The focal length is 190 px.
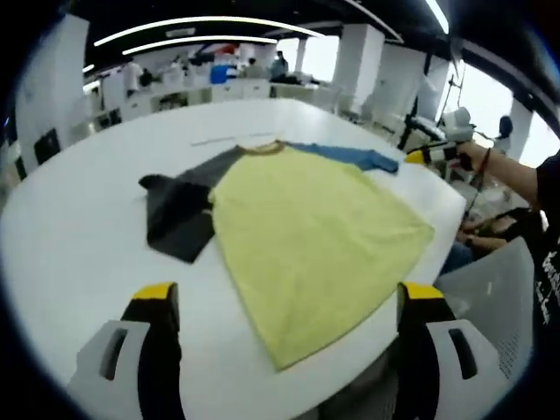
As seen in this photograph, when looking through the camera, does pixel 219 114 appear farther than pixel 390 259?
Yes

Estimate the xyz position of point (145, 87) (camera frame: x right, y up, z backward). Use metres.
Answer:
(-3.579, 3.172, -3.155)

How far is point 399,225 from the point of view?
29.2 cm

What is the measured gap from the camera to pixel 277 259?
22.7cm

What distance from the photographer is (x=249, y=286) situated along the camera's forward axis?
19.7cm

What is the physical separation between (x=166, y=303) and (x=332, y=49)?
582.2 centimetres

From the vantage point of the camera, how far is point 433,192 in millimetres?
414

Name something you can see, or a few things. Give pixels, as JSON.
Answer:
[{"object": "round white table", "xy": [76, 263]}]

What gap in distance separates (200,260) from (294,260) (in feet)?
0.385

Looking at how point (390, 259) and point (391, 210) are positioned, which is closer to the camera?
point (390, 259)

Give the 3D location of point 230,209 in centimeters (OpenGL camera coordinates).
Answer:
(-7.7, 0.1, -28.3)

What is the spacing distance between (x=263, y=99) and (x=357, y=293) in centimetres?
115.3

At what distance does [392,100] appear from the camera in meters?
3.430

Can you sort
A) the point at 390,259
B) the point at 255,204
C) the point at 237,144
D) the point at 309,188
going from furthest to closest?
1. the point at 237,144
2. the point at 309,188
3. the point at 255,204
4. the point at 390,259

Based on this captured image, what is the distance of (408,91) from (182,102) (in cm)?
551.0

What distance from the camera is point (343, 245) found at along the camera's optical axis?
9.91 inches

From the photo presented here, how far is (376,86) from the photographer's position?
3601mm

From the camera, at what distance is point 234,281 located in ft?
0.656
